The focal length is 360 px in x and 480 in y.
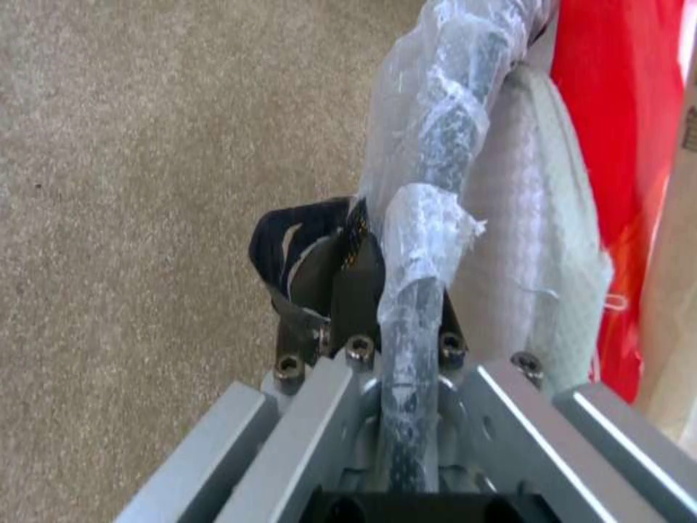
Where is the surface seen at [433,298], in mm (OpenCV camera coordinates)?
(25, 7, 102)

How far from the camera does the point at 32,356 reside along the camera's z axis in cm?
29.5

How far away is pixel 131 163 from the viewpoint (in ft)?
1.19

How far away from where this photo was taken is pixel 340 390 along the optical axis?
0.08 meters

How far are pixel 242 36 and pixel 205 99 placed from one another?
90mm

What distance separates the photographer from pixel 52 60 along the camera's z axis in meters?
0.36

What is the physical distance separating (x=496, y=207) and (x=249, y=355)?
27.8 cm

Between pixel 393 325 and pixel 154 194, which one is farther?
pixel 154 194

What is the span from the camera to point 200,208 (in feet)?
1.23

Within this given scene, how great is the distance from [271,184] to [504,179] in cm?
31.3

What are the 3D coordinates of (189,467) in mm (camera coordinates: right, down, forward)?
(-30, 29, 66)

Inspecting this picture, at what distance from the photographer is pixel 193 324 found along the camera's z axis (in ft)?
1.13

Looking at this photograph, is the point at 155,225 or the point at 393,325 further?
the point at 155,225

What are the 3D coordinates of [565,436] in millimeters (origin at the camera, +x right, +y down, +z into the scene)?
(44, 26, 70)

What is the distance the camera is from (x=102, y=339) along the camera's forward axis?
315 mm

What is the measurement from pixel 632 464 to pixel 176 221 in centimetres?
38.1

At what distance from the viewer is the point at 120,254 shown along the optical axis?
13.32 inches

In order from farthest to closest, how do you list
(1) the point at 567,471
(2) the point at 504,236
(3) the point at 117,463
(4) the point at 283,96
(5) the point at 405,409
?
(4) the point at 283,96
(3) the point at 117,463
(2) the point at 504,236
(5) the point at 405,409
(1) the point at 567,471

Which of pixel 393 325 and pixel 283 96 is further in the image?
pixel 283 96

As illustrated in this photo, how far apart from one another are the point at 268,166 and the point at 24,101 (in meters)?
0.24

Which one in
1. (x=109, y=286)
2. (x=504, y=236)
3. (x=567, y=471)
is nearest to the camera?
(x=567, y=471)

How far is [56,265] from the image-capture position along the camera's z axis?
318 millimetres

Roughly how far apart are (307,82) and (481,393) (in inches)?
17.35
